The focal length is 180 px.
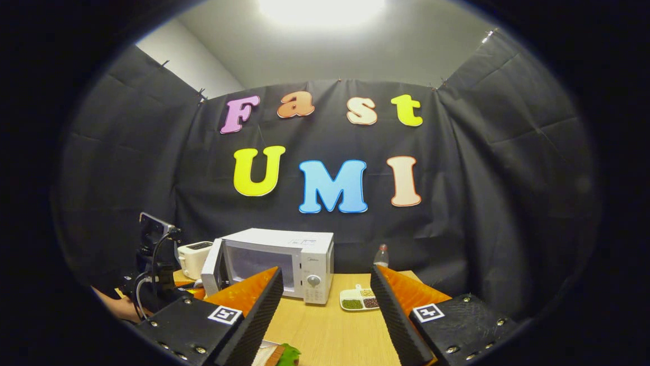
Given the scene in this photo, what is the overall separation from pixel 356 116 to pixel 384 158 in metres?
0.318

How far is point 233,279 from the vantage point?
52.5cm

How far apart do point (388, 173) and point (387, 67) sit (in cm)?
205.8

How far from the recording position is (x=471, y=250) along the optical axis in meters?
0.595

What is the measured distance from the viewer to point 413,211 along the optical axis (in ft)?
2.661

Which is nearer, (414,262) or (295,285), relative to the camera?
(295,285)

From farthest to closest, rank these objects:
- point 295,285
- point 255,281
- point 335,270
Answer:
point 335,270 > point 295,285 > point 255,281

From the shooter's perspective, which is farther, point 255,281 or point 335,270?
point 335,270

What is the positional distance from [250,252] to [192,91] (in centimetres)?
146.7

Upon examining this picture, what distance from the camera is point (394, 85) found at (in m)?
0.971

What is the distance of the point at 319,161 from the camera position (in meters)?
0.913

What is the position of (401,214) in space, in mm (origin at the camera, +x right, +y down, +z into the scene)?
(379, 171, 816)

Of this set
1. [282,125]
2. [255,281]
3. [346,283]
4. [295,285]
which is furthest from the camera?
[282,125]

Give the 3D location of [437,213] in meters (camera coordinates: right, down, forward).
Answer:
(0.579, 0.167, 0.782)

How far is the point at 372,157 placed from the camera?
2.922 feet

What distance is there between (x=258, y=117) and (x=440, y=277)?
1.461 m

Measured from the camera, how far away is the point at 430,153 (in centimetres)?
85.1

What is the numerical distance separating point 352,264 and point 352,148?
66.5cm

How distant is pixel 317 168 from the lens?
2.975 ft

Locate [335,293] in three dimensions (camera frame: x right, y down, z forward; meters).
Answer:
(0.037, 0.453, 0.534)

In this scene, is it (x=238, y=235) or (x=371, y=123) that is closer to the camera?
(x=238, y=235)

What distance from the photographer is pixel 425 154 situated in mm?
856

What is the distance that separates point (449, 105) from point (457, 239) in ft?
2.844
